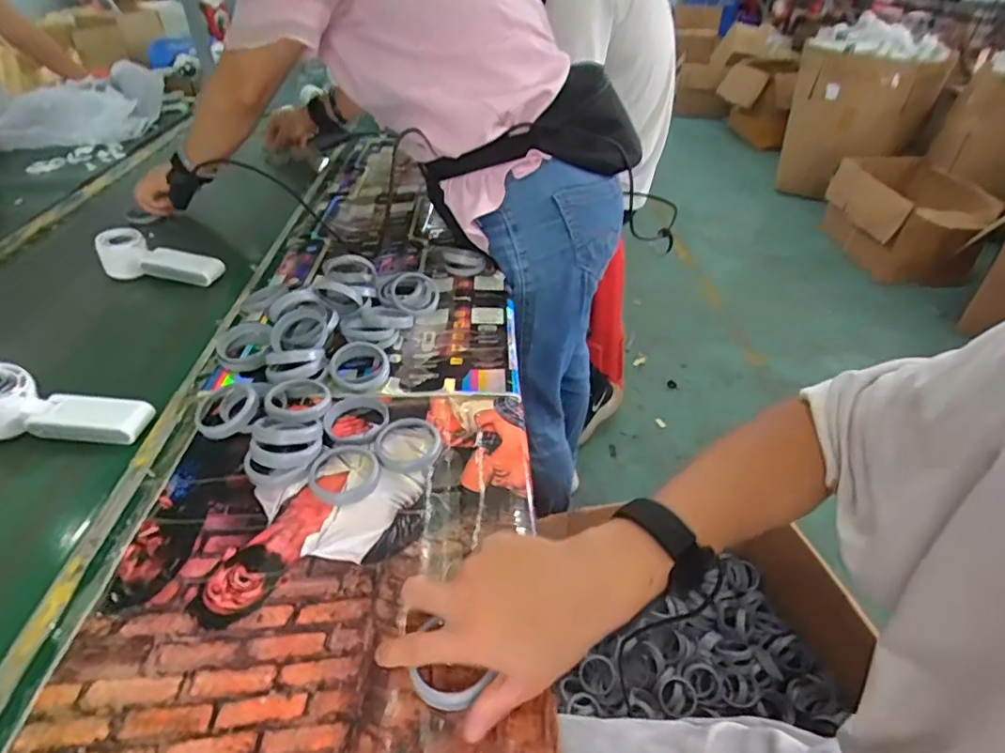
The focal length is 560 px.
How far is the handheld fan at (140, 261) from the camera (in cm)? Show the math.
Opposite edges: (96, 252), (224, 262)
Actual size ≈ 17.7 cm
Size in the image = sqrt((224 - 96)^2 + (262 - 252)^2) = 128 px
Depth = focal length * actual size / size in the image = 560 * 17.7 / 128 = 77.4 cm
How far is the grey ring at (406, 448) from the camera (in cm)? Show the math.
Opposite edges: (373, 446), (442, 446)
Actual size ≈ 6.3 cm
Size in the image = 442 - 373 = 69 px
Depth = focal length * actual size / size in the image = 560 * 6.3 / 69 = 51.1 cm
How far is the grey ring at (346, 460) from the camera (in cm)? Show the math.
Opposite edges: (307, 475), (379, 475)
Actual size ≈ 6.2 cm
Size in the image = 379 - 307 = 72 px
Depth = focal length * actual size / size in the image = 560 * 6.2 / 72 = 48.2 cm
